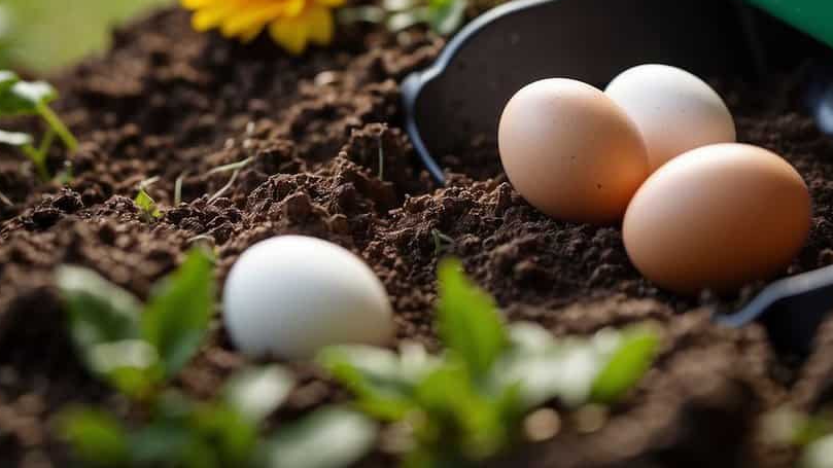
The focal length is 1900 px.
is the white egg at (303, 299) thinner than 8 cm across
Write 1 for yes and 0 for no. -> 1
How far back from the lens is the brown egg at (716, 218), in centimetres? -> 56.1 cm
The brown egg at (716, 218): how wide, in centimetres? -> 4.3 cm
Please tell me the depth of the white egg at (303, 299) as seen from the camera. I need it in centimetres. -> 53.5 cm
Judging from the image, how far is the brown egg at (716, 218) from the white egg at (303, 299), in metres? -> 0.122 m
